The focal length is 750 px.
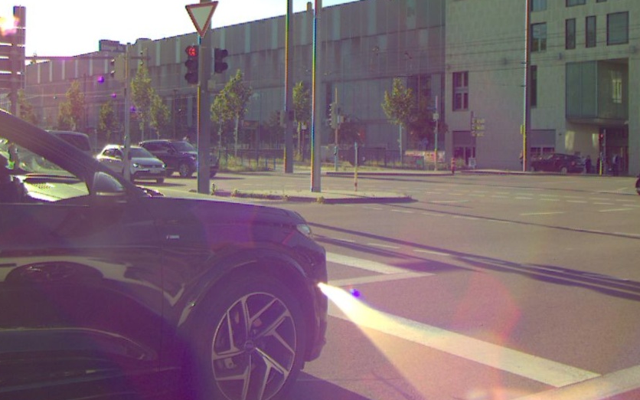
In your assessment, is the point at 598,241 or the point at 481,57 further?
the point at 481,57

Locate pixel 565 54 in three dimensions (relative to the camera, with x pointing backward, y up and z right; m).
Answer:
(-69.10, 12.20, 20.39)

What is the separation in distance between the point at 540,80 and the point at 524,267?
211 ft

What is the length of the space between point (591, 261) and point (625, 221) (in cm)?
537

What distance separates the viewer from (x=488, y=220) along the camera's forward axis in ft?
46.0

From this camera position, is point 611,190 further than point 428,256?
Yes

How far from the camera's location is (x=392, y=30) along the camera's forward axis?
81.1 m

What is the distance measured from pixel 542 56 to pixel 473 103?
753cm

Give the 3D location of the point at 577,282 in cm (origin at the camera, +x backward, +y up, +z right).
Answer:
(-844, -77, 253)

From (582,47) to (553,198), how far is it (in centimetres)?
5190

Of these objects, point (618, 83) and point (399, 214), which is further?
point (618, 83)

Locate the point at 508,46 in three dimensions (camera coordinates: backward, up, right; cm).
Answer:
(-7240, 1355, 1666)

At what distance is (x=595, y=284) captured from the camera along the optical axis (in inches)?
332

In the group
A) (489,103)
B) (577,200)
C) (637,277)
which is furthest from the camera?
(489,103)

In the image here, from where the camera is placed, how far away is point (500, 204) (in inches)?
697

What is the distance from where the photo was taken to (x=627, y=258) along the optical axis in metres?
10.3

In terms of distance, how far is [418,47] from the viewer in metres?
79.2

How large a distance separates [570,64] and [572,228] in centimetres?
5931

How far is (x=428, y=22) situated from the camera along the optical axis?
78.1 m

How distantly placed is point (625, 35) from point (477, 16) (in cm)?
1337

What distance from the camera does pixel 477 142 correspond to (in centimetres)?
7498

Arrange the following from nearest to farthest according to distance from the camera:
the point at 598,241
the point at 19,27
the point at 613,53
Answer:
the point at 598,241, the point at 19,27, the point at 613,53

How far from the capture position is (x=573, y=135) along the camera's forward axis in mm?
71704
